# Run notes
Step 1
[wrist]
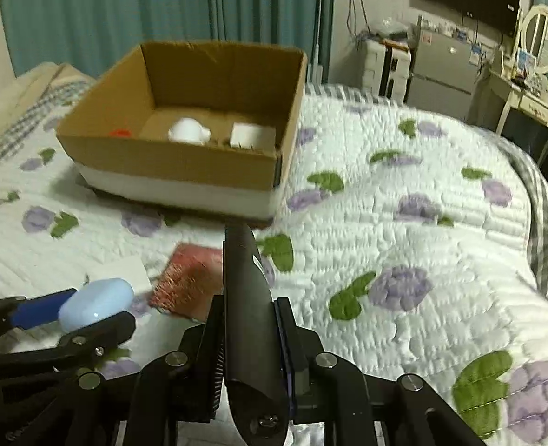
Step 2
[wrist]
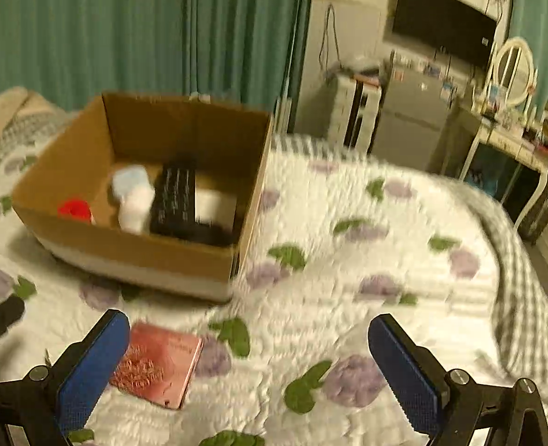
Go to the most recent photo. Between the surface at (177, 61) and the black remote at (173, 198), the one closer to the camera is the black remote at (173, 198).
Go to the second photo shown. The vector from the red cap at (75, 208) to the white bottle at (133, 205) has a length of 6.7 cm.
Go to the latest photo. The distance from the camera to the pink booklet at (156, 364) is 20.4 cm.
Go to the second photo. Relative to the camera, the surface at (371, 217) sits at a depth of 34.6 cm.
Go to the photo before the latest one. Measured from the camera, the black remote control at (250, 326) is 9.4 cm away.
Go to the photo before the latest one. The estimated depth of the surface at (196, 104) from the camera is 38.2 cm.
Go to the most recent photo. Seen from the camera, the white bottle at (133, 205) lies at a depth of 27.8 cm.
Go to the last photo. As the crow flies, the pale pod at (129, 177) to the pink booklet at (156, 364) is 22.5 cm.
